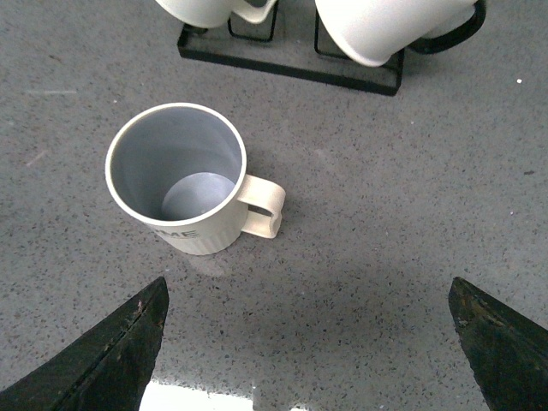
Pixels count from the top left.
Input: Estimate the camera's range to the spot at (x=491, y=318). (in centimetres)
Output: 8.2 centimetres
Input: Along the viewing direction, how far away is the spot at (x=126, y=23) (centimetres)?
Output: 36.2 centimetres
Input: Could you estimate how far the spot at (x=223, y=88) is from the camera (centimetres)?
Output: 33.6 centimetres
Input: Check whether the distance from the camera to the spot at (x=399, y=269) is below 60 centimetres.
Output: yes
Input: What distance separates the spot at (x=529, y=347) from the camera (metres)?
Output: 0.072 metres
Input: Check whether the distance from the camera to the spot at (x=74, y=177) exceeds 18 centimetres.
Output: yes
